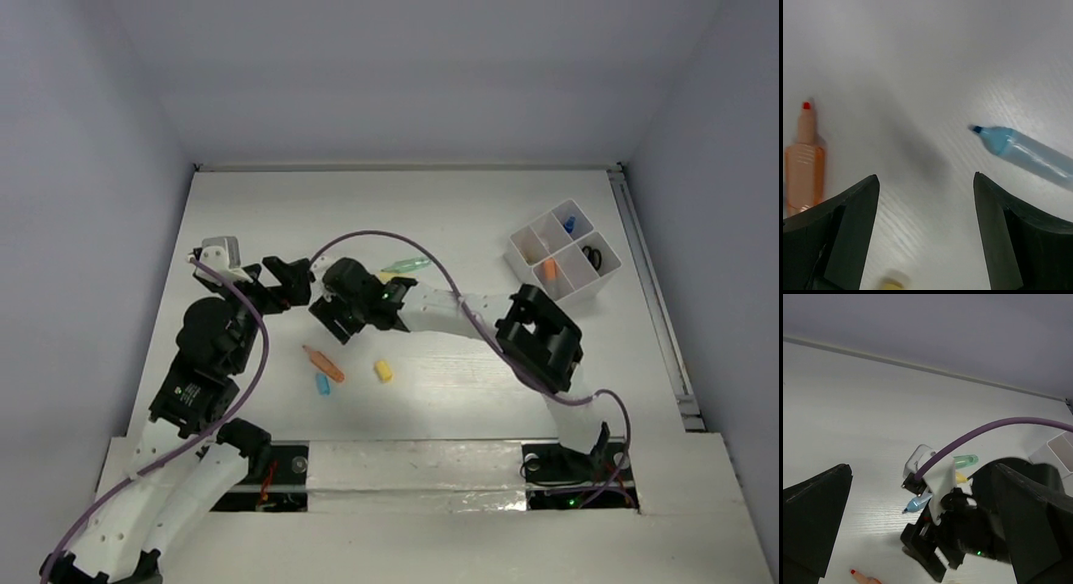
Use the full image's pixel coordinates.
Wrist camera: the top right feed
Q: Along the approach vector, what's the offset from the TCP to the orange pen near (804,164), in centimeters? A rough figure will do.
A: ~2 cm
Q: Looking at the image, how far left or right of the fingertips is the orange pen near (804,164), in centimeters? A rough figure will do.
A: 9 cm to the left
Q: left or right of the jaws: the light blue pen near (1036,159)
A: right
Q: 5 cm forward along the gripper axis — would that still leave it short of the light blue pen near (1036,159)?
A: no
